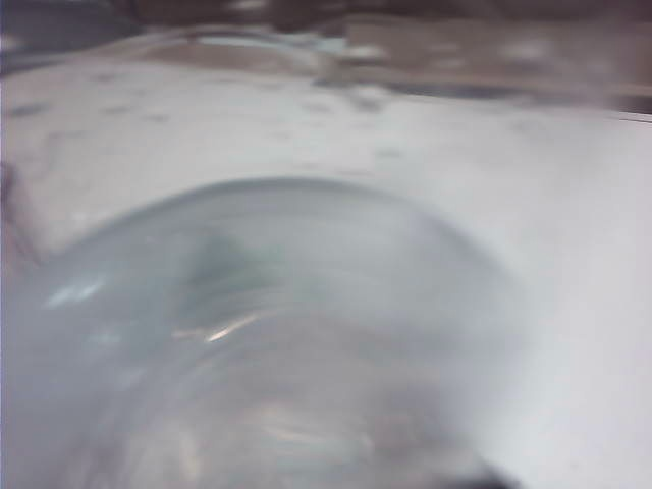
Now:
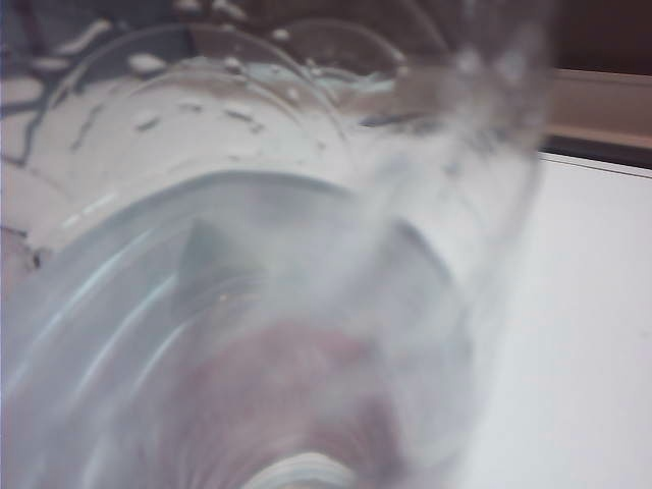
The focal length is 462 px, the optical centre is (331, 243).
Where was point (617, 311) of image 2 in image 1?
[539, 226]
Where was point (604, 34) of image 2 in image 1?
out of view
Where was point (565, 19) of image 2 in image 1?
out of view
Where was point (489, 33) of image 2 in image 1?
out of view
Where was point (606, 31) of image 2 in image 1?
out of view
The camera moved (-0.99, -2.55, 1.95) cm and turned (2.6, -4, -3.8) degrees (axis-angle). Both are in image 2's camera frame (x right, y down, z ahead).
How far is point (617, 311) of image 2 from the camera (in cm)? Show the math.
In image 1: (539, 226)
Lens distortion: small
Without the rotation = (539, 226) rotated by (-2.6, 4, 3.8) degrees = (579, 262)
Shift in y = 262 - 311 = -49 px
Pixels from centre = 262 - 243 = 19 px
Depth = (focal length × move down - pixels from centre × move ahead) / shift = (462 × (-2.55) - 19 × 1.95) / (-49) = (-1178.1 - 37.05) / (-49) = -1215.15 / (-49) = 24.8 cm
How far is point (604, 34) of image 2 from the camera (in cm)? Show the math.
In image 1: out of view, so can't triangulate
Depth by eye ≈ 47.8 cm
